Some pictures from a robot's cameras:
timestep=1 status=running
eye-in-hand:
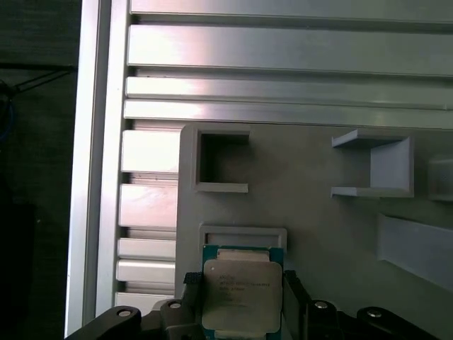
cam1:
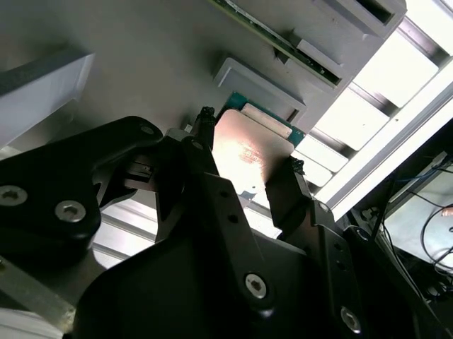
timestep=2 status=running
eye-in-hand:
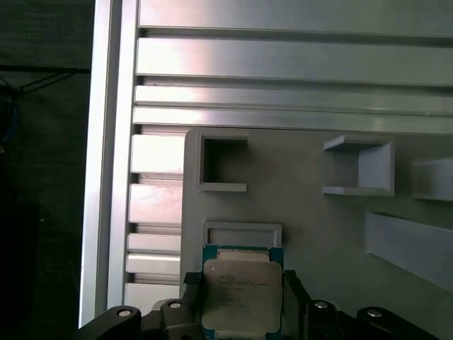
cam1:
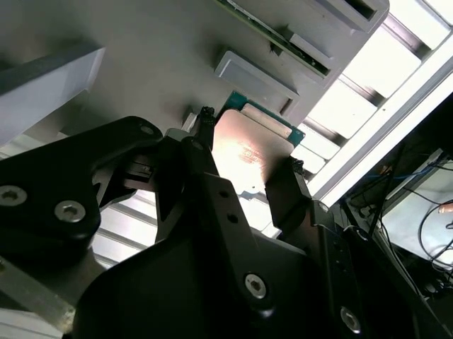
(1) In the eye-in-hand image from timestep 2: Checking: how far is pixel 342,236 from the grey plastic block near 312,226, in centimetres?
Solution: Just about 2.5cm.
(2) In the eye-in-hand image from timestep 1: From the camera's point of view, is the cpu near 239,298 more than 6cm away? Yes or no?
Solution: yes
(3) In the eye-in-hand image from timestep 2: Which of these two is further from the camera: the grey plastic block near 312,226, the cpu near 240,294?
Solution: The grey plastic block lies farther out.
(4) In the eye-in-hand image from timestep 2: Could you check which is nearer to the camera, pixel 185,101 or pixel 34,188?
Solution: Pixel 185,101, it seems.
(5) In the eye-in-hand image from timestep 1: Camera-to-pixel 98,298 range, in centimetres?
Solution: I'd say 20.5cm.
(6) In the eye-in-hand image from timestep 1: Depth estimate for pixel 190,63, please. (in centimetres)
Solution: Roughly 20.8cm.
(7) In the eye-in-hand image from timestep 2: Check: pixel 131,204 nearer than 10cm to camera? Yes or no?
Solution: no
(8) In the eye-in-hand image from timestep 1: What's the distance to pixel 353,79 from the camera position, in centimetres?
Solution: Close to 20.7cm.
